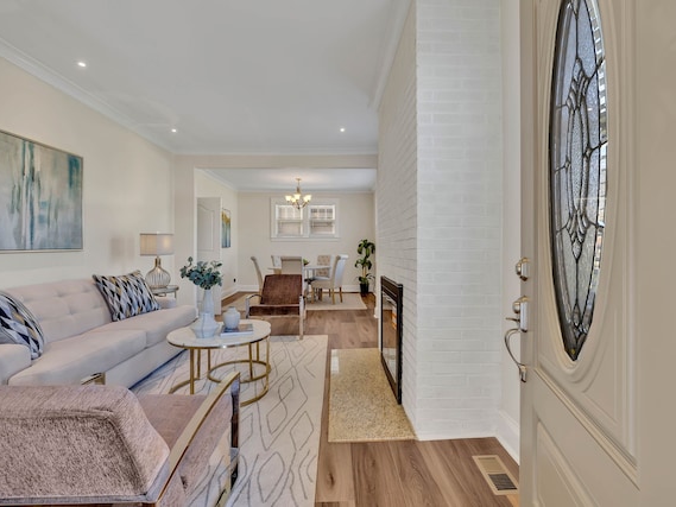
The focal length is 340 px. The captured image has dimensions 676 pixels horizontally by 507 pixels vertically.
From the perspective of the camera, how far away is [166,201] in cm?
534

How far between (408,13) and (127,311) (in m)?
3.57

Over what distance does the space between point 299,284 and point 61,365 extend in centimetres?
271

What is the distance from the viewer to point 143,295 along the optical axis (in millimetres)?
3703

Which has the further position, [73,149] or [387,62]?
[73,149]

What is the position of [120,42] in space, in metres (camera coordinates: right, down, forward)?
(-1.73, -1.69, 2.75)

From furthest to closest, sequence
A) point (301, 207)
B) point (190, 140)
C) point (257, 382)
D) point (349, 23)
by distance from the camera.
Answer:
point (301, 207) > point (190, 140) > point (257, 382) > point (349, 23)

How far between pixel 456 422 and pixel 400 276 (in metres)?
1.03

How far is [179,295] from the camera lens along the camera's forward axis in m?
5.52

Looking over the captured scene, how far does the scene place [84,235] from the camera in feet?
11.9

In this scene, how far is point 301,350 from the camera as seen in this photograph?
3.85 meters

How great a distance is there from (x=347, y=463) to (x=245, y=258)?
285 inches

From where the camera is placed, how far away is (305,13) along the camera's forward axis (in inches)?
93.6

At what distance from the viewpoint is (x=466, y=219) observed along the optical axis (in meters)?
2.06

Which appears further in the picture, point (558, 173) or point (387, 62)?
point (387, 62)

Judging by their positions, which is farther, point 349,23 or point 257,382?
point 257,382

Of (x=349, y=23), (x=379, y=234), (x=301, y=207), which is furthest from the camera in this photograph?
(x=301, y=207)

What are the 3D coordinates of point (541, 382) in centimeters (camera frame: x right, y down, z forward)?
(49, 31, 80)

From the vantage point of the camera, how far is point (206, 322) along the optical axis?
2.65 m

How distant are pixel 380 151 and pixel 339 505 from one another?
3.16 m

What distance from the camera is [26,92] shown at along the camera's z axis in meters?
2.97

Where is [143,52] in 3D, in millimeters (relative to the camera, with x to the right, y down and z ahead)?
(-1632, -1685, 2887)

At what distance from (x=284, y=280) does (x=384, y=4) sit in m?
3.28
